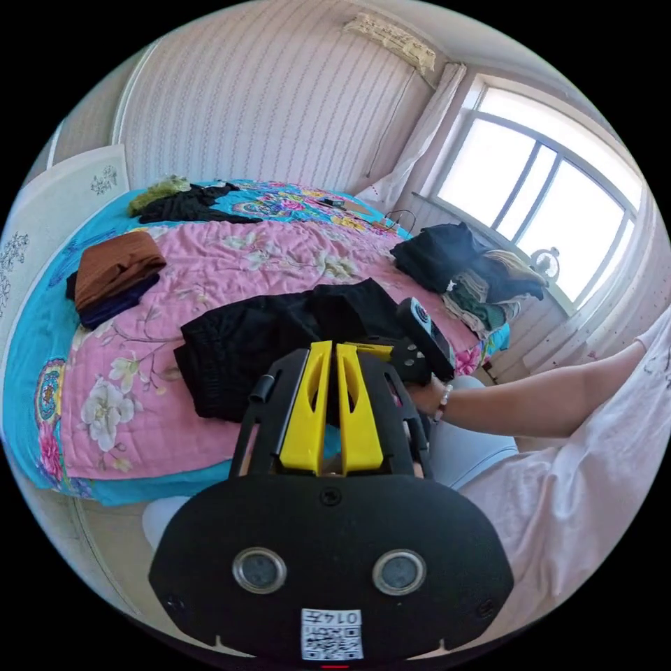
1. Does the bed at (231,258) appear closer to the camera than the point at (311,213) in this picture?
Yes.
